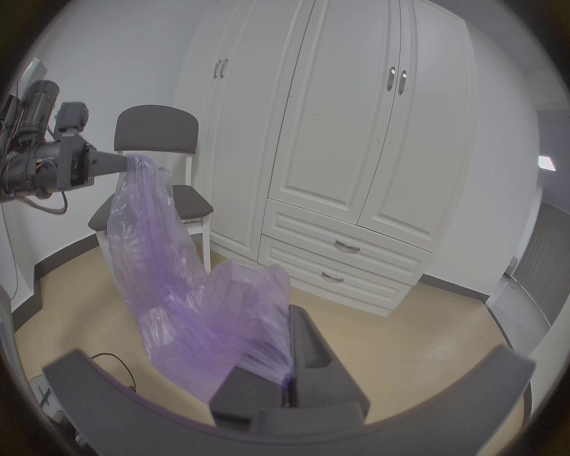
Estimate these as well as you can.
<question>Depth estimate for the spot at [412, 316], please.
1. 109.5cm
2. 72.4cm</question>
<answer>2. 72.4cm</answer>
